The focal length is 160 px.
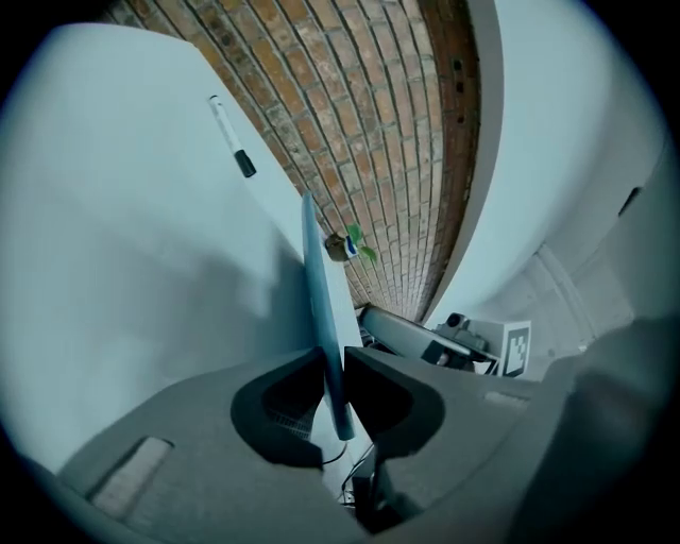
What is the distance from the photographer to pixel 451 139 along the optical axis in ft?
1.37

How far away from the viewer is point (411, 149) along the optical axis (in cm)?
45.0

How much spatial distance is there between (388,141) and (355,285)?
2.953 feet

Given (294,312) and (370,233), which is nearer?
(294,312)

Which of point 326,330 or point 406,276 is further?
point 406,276

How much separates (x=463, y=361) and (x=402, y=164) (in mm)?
613

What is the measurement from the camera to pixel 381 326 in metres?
0.13

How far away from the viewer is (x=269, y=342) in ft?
0.46

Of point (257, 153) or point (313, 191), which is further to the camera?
point (313, 191)

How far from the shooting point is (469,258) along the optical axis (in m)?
0.86

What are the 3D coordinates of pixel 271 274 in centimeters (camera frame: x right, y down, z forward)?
(-7.8, 0.7, 18.7)

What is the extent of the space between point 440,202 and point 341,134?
1.822 ft

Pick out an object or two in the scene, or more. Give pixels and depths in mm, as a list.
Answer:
- notebook [318,286]: 113 mm
- marker pen [232,135]: 160 mm

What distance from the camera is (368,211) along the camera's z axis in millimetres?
650

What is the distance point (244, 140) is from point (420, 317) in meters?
3.01

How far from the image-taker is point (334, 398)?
0.300 feet

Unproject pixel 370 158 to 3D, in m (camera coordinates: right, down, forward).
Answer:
(0.115, -0.369, 0.468)

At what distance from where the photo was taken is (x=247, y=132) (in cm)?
22.4
